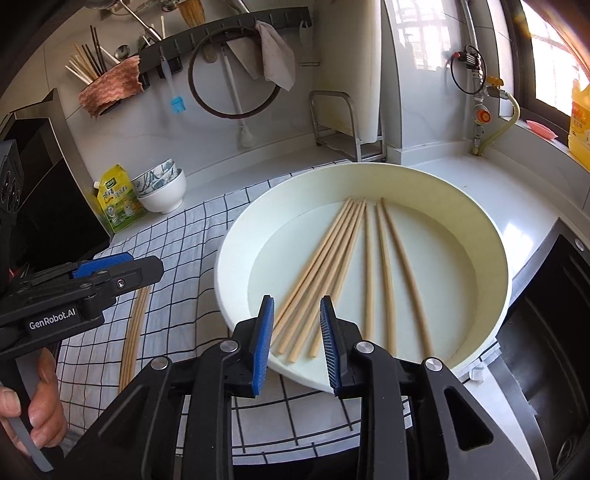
Input: Can you tell me which is farther away, the point at [457, 143] or the round cream basin at [490, 236]?
Output: the point at [457, 143]
Input: What's the range from the camera to the point at [299, 282]? No need to be exact.
Output: 24 centimetres
Input: Judging from the image, how far is the round cream basin at [490, 236] from the point at [173, 244]? No need to be exact.
Output: 49 centimetres
